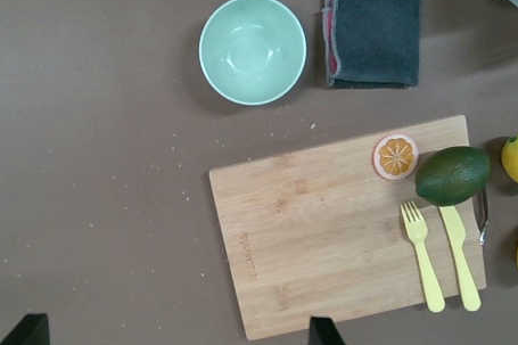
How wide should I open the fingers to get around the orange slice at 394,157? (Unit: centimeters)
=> I'd say 5.7 centimeters.
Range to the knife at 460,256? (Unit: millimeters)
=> I'd estimate 571 millimeters.
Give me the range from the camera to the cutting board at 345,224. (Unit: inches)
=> I'd estimate 22.3 inches.
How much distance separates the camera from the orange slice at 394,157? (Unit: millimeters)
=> Roughly 548 millimeters.
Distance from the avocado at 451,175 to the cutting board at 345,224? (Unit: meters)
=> The distance is about 0.138 meters.
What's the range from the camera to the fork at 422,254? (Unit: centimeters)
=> Somewhere near 57.0 centimeters.
